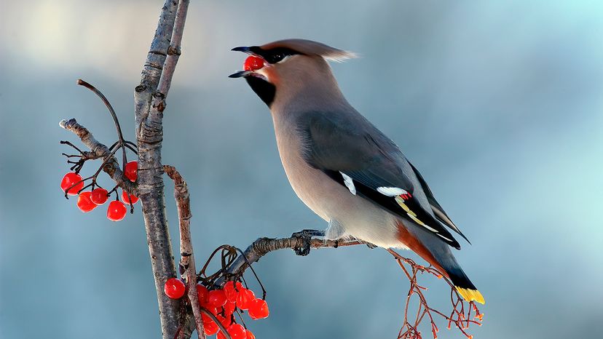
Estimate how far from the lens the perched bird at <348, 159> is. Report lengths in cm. 56.1
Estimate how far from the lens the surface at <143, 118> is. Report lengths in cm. 42.3
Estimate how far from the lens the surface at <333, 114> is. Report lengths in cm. 57.8
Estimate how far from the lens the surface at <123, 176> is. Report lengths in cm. 43.1
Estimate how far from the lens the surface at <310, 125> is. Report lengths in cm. 57.0
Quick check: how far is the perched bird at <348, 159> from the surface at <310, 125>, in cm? 2.9
